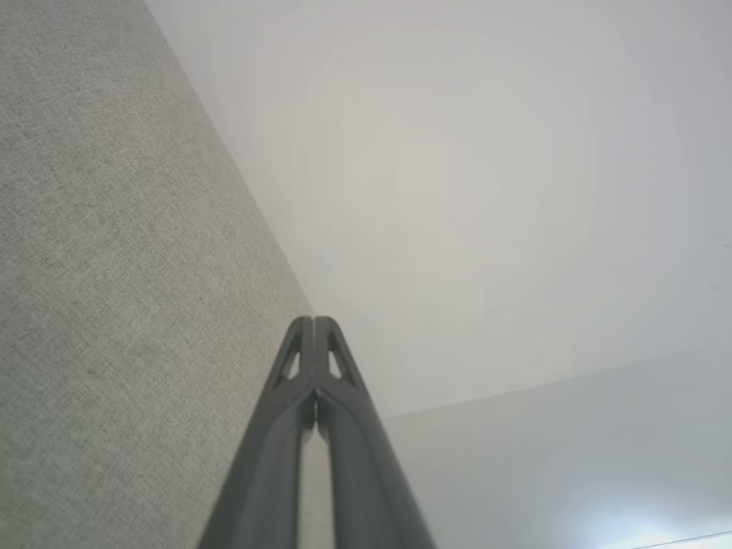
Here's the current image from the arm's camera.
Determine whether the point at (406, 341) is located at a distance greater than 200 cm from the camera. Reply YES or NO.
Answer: NO
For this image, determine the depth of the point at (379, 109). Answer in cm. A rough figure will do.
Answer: 56
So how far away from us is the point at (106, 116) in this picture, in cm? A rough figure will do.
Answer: 22
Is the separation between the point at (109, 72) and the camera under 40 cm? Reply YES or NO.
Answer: YES
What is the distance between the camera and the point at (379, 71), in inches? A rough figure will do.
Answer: 21
